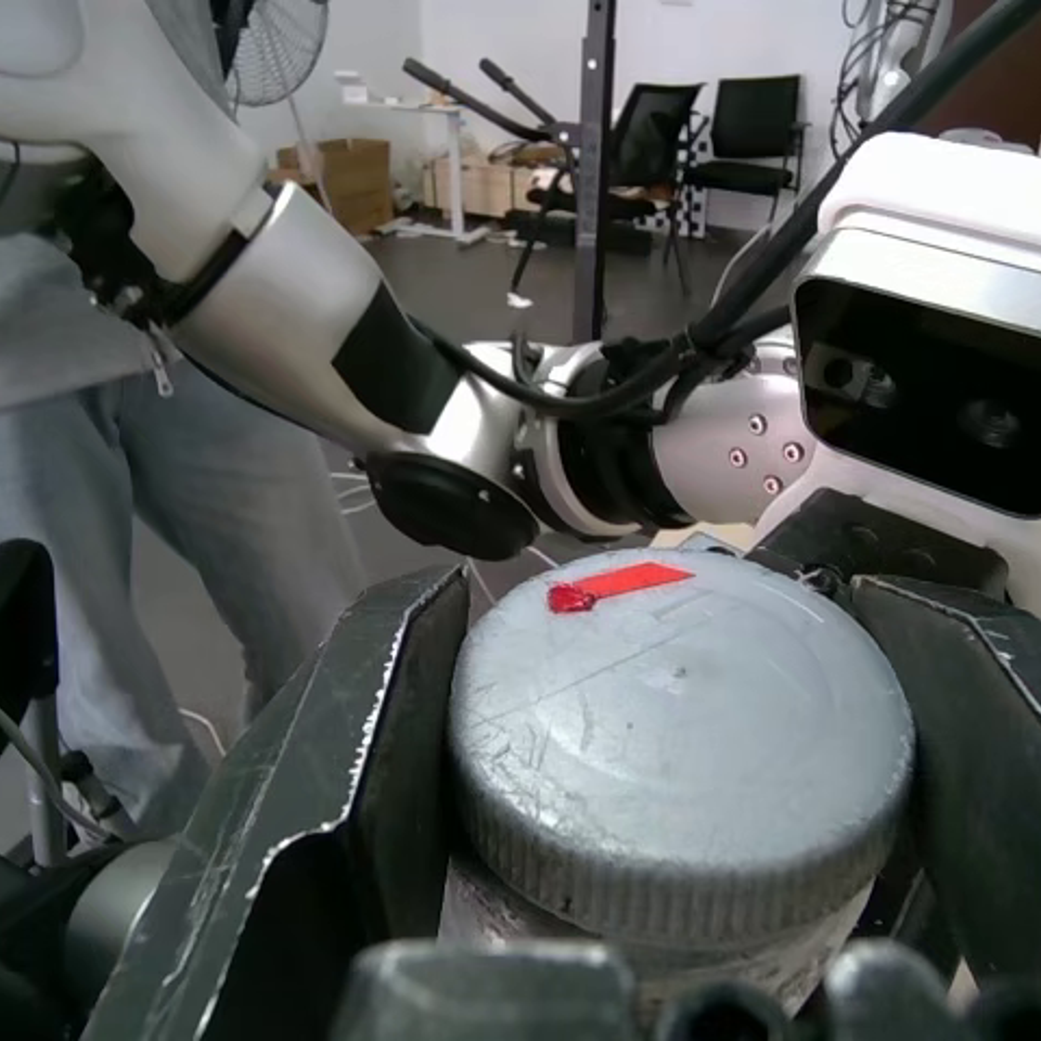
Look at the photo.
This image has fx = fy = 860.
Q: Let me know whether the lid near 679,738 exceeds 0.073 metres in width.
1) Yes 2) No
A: 2) No
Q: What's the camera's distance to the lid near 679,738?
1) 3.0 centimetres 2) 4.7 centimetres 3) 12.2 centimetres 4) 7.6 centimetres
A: 4) 7.6 centimetres
